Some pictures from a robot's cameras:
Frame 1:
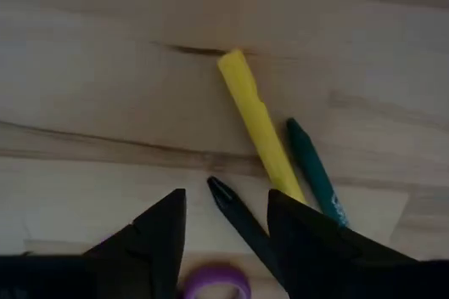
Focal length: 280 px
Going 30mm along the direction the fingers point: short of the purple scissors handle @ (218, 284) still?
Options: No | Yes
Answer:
No
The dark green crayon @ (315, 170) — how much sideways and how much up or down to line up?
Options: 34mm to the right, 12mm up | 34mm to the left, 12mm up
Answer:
34mm to the right, 12mm up
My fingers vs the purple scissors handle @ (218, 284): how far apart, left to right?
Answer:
3mm to the left
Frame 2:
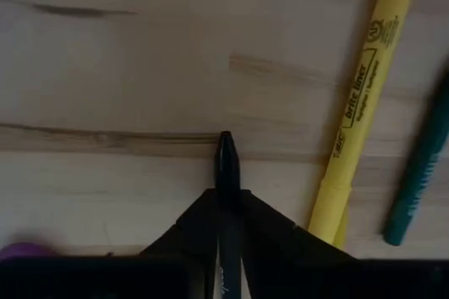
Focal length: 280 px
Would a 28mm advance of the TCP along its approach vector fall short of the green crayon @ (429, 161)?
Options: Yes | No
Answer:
No
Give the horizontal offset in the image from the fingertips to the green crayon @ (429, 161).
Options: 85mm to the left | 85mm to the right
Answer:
85mm to the right
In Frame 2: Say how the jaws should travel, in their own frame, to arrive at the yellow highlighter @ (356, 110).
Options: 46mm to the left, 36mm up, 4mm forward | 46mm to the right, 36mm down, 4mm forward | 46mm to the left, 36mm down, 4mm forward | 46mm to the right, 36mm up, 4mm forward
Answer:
46mm to the right, 36mm up, 4mm forward
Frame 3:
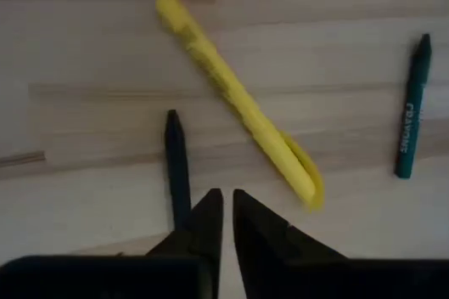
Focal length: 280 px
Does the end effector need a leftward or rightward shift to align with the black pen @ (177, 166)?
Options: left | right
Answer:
left
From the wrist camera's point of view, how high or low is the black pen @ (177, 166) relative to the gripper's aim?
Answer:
4mm up
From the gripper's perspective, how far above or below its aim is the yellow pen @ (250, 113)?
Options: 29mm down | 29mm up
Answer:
29mm up
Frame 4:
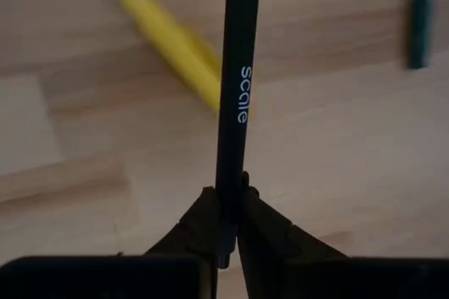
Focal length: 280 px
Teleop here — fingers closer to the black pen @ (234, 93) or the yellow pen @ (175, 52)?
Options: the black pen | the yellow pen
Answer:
the black pen
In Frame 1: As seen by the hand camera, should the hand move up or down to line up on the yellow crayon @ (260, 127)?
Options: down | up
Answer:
up
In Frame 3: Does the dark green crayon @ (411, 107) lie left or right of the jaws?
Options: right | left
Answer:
right
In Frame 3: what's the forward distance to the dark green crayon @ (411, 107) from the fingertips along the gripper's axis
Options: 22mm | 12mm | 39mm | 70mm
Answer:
70mm
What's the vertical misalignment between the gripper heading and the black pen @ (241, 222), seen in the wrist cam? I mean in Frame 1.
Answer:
14mm down
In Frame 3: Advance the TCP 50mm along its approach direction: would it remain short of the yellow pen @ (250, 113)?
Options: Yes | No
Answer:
No
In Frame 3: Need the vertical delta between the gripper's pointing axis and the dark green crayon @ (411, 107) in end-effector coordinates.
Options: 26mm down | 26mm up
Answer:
26mm up
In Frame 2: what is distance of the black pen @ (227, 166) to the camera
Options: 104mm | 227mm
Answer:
104mm
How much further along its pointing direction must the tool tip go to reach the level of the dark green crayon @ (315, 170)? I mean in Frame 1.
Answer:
5mm
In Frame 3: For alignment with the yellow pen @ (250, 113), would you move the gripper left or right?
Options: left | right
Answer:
right
